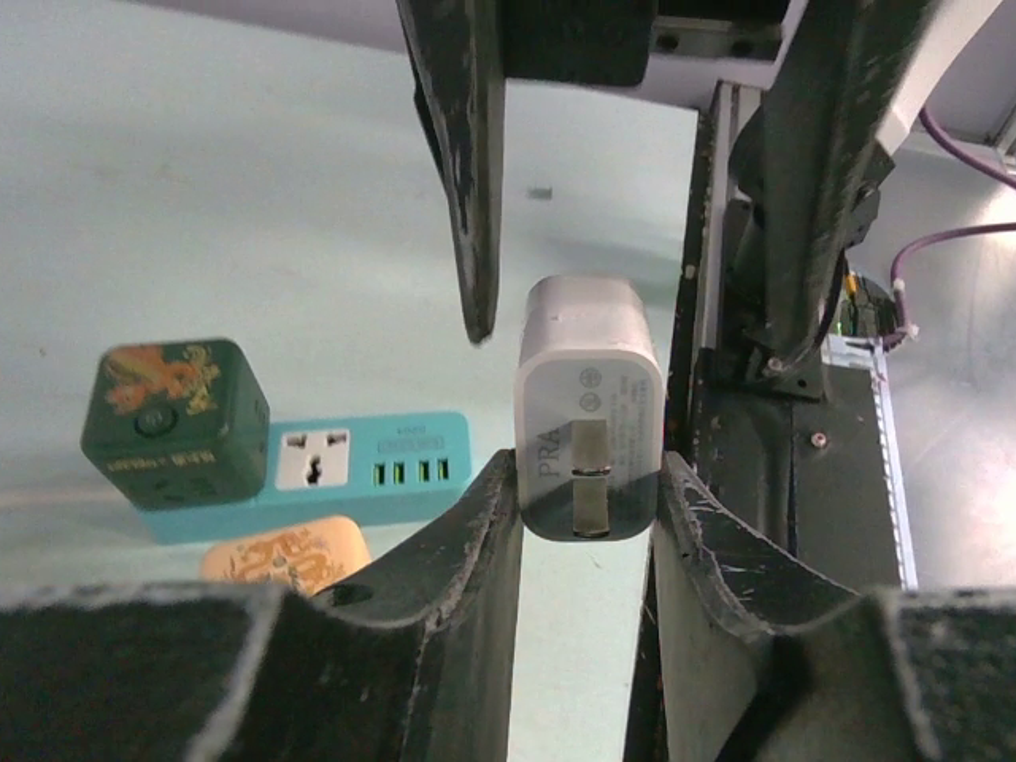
If things can only be pushed leftward in the camera's view, which of the white plug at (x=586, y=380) or the socket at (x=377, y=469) should be pushed to widen the gap between them? The socket
A crop window is centered on the socket. To re-center it on the white plug, which way should it slide, left or right? Right
A robot must accept the correct claim about distance to the camera. Which does it accept: the socket is nearer or the white plug is nearer? The white plug is nearer
Which direction should the socket be pushed, toward the camera or away from the camera, so it ends up the same distance from the lens as the white plug? Toward the camera
